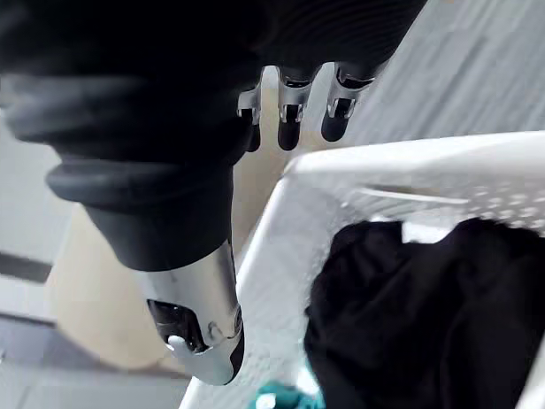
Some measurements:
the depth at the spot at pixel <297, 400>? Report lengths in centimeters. About 30.0 centimeters.
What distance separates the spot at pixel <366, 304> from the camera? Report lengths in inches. It's about 9.9 inches away.
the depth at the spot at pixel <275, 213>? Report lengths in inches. About 11.5 inches.
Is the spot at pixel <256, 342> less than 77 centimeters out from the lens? yes
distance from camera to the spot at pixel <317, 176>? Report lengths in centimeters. Close to 28.2 centimeters.
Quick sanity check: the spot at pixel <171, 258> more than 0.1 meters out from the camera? no
